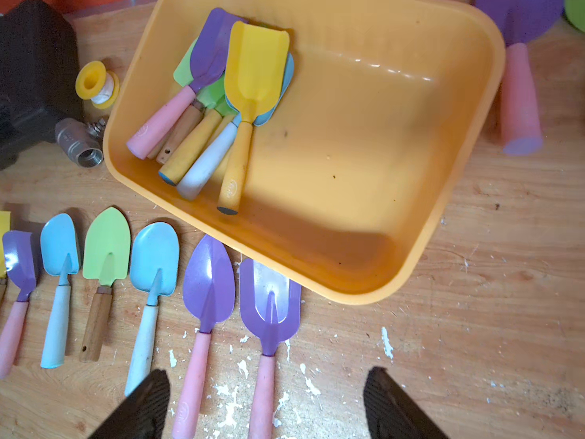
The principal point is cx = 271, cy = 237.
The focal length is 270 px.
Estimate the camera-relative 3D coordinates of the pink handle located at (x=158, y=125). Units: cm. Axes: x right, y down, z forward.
(-13.4, -12.1, 32.6)
